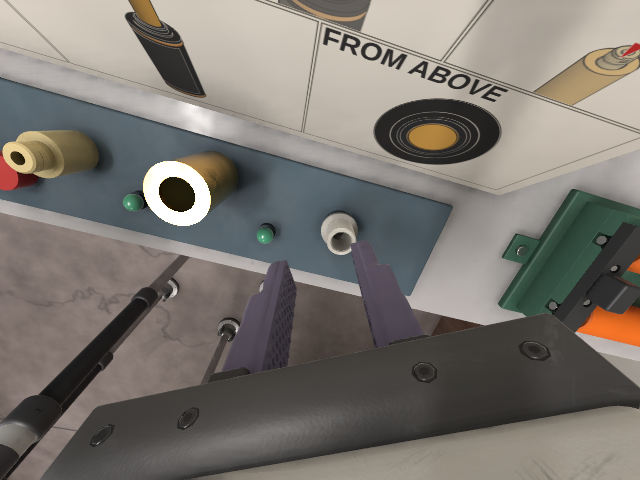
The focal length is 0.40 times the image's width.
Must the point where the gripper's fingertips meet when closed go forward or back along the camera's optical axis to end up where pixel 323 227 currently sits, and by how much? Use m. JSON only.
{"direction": "forward", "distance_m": 0.059}

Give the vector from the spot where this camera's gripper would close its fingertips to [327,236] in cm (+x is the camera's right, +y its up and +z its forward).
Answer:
(0.4, 1.7, 4.2)

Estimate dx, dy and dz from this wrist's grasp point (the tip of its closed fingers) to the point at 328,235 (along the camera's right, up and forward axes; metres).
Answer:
(0.005, 0.018, 0.040)

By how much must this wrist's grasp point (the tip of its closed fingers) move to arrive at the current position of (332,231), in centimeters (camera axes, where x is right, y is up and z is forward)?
(0.7, 2.1, 3.9)

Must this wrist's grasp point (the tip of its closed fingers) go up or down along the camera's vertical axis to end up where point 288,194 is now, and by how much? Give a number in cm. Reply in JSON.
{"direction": "up", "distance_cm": 5.0}

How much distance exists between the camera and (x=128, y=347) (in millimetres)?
1271

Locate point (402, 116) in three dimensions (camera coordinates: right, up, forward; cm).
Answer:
(4.5, 6.7, 14.9)

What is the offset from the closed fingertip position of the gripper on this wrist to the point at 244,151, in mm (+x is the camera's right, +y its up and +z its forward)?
(-57, 80, 49)

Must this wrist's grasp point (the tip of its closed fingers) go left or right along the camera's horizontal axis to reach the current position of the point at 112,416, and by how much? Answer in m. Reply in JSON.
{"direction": "left", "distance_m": 0.050}

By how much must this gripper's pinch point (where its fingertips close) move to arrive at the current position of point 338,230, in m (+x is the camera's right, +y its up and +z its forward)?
(0.011, 0.021, 0.038)

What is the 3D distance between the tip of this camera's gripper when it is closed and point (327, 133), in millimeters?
92

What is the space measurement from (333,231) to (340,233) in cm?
2.9

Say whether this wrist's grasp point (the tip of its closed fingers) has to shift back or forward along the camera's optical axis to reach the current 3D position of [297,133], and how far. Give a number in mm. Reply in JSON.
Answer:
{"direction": "forward", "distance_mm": 42}

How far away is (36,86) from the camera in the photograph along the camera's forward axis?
18.8 centimetres

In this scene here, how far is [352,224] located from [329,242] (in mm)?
28

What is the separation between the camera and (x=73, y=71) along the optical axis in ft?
0.607

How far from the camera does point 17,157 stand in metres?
0.163

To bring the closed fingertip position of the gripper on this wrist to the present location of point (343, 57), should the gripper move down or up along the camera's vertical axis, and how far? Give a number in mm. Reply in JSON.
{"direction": "up", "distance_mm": 94}

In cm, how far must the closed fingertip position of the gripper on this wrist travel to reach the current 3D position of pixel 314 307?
107.3

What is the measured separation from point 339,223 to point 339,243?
0.018m
